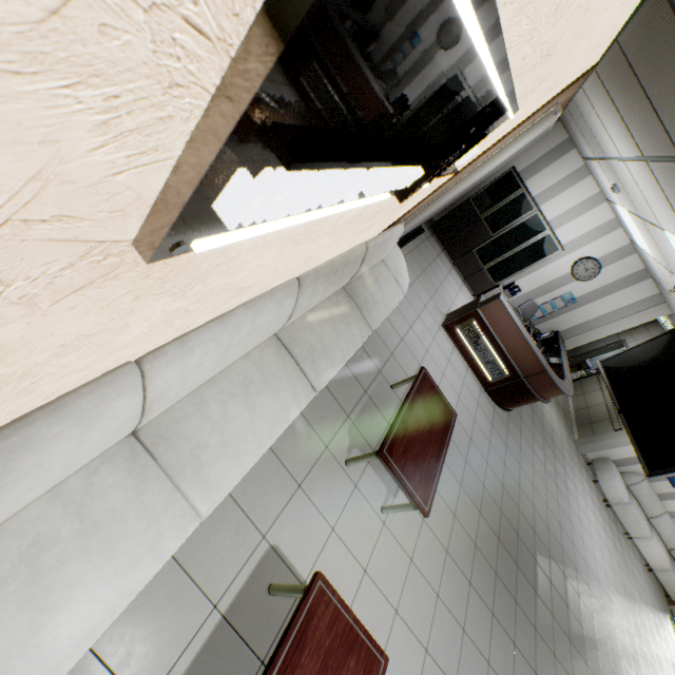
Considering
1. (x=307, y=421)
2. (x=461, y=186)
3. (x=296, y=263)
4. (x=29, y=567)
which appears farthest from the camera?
(x=461, y=186)

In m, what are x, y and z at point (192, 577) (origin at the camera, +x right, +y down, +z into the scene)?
(-0.91, 1.51, 2.13)

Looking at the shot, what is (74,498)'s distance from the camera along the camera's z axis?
1.42 metres

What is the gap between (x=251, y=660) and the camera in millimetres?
2160

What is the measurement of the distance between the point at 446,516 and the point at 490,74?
14.7 ft

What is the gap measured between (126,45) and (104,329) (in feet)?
3.13

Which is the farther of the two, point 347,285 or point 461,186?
point 461,186

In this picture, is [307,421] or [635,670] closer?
[307,421]

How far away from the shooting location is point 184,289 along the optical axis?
4.12ft

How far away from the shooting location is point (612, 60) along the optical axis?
8.68 feet

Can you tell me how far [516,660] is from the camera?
157 inches

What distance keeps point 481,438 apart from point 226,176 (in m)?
6.18

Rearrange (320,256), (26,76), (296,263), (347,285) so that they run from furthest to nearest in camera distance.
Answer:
(347,285) > (320,256) > (296,263) > (26,76)

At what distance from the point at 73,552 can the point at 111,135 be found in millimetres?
1621

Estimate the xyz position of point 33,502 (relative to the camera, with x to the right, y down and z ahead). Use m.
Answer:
(-1.20, 0.65, 1.33)

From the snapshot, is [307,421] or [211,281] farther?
[307,421]

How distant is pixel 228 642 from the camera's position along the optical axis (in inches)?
83.3

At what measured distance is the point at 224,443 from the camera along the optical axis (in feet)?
6.45

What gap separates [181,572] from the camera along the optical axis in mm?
2100

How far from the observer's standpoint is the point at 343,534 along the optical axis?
3.04 metres

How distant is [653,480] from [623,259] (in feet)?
20.9

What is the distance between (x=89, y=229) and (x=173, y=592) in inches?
91.0

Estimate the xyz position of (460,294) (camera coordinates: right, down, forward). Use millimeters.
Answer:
(3023, -1051, 8305)
